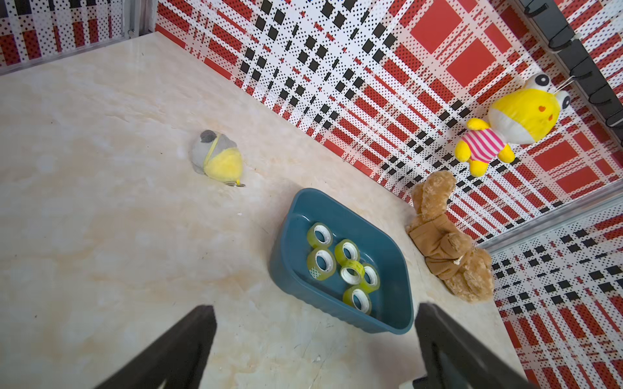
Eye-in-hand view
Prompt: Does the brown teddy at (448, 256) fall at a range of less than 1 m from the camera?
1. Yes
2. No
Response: 1.

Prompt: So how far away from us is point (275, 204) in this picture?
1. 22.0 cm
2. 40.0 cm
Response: 2.

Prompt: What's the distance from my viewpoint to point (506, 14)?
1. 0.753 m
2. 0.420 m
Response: 2.

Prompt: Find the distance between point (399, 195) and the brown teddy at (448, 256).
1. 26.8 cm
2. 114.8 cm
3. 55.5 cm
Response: 1.

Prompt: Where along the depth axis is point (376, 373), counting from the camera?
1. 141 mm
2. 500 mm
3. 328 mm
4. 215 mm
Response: 3.

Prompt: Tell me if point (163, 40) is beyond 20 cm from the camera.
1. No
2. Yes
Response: 2.

